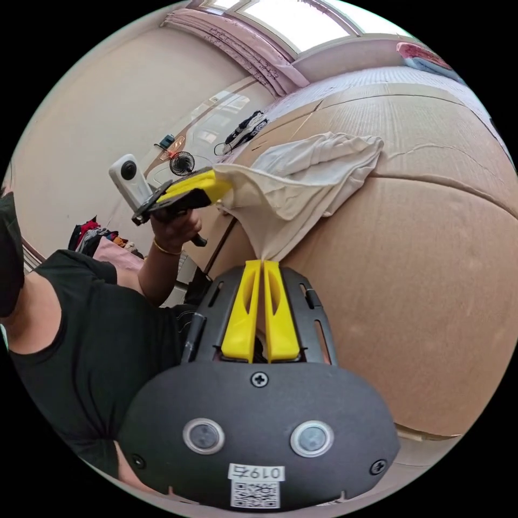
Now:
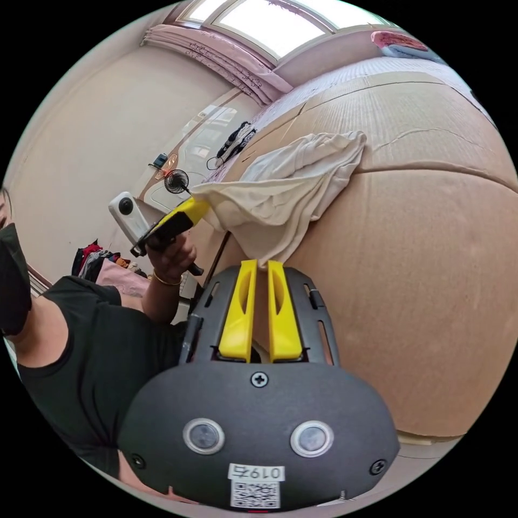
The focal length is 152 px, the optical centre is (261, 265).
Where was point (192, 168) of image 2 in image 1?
[198, 152]
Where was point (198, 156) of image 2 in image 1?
[205, 141]
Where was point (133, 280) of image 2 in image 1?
[129, 260]
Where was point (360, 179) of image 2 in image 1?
[374, 183]
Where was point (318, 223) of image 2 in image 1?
[330, 219]
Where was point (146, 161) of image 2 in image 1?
[152, 141]
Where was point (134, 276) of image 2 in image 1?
[131, 256]
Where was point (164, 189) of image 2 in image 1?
[169, 170]
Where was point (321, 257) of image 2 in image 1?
[331, 252]
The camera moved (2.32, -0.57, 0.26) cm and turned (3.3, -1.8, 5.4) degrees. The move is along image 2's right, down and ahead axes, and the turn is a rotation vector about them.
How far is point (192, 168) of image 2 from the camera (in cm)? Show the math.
Same point in image 1: (198, 152)
Lens distortion: too large to triangulate
Depth by eye ~ 147.3 cm
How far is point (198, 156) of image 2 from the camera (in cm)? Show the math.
Same point in image 1: (205, 141)
Lens distortion: too large to triangulate
Depth by eye ~ 148.9 cm
